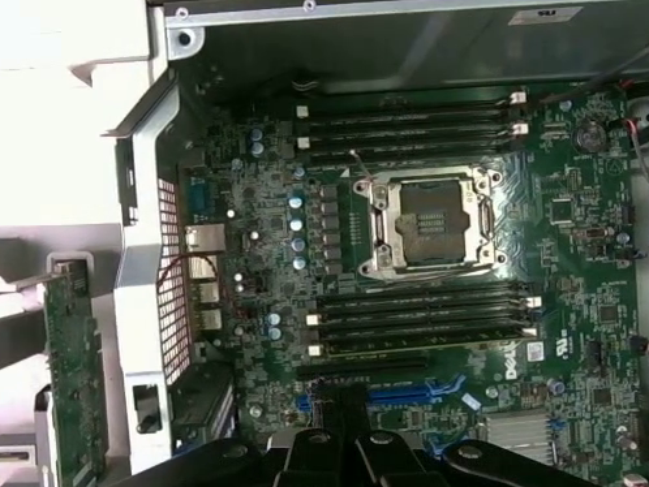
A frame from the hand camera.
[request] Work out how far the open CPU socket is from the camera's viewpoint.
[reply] About 13.8 inches.
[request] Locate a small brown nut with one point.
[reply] I'd need a view that shows the small brown nut, and this one doesn't.
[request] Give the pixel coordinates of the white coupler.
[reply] The camera can't see the white coupler from here.
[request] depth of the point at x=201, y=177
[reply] About 13.5 inches.
